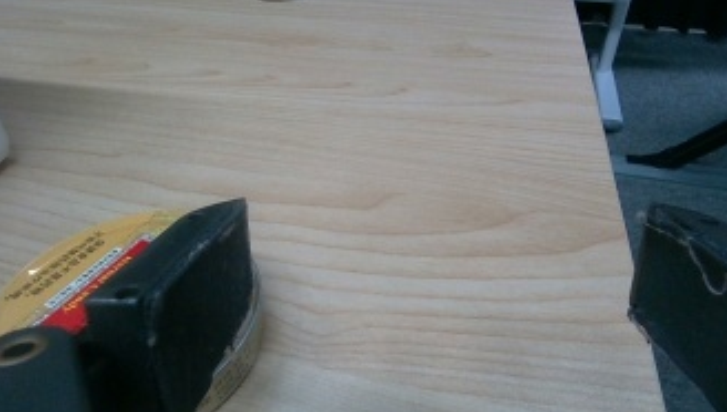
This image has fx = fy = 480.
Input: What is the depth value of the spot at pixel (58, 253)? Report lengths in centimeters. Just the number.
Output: 15.0
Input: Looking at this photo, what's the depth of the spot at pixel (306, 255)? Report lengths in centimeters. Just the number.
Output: 17.8
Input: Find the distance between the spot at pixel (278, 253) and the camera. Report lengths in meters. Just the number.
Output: 0.179
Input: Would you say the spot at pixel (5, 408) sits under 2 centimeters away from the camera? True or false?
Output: false
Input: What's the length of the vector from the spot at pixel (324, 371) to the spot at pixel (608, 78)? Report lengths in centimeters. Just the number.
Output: 156.9
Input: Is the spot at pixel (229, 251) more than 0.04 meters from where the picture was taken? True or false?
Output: true
